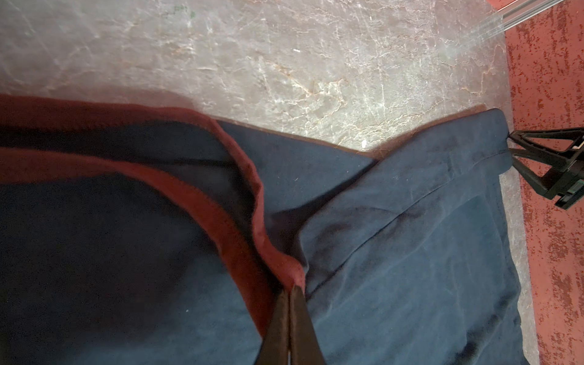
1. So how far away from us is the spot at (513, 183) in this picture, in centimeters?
approximately 40.0 cm
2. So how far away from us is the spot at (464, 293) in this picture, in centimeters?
approximately 25.7 cm
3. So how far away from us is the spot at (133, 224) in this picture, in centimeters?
approximately 10.6 cm
